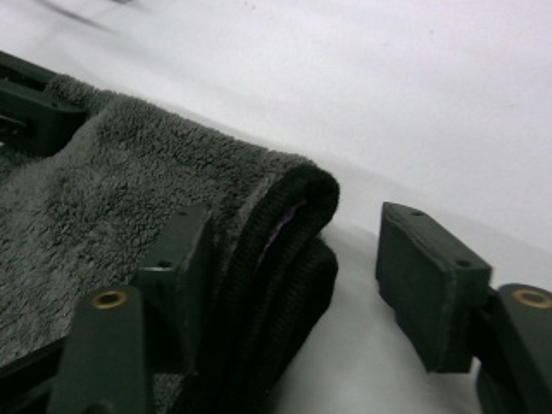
Prompt: Give me the direct distance from the spot at pixel 447,109 to the folded towel at pixel 73,199.
a) 20.2 centimeters
b) 13.0 centimeters
Response: b

Prompt: Distance of the spot at pixel 61,275 from camera < 16 centimeters?
a) Yes
b) No
Response: a

Prompt: Need depth of the spot at pixel 244,206 from the camera.
a) 2.4 centimeters
b) 1.2 centimeters
c) 8.9 centimeters
d) 4.6 centimeters
Response: c

